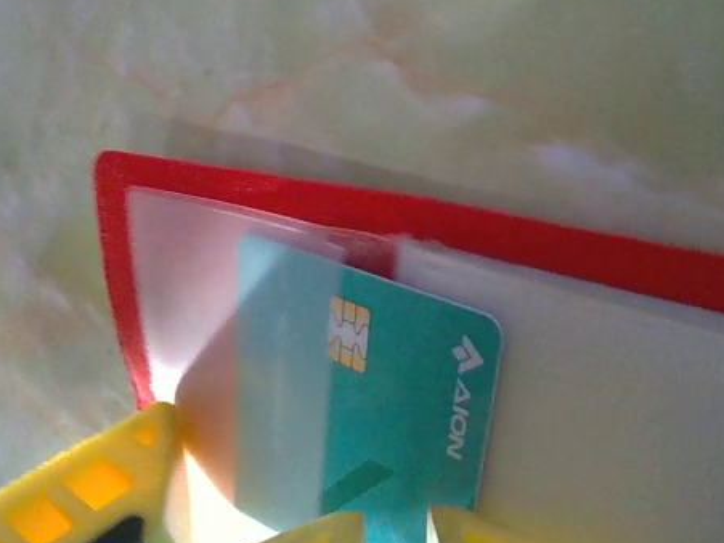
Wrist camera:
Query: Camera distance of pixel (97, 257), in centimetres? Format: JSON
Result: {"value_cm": 16.1}
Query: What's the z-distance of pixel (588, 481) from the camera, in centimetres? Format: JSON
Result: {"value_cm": 8.4}
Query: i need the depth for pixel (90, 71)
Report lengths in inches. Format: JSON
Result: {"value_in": 5.9}
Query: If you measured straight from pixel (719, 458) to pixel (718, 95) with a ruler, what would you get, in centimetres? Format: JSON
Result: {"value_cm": 4.3}
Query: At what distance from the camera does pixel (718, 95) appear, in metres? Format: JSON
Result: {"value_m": 0.070}
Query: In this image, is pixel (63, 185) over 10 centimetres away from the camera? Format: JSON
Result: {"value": true}
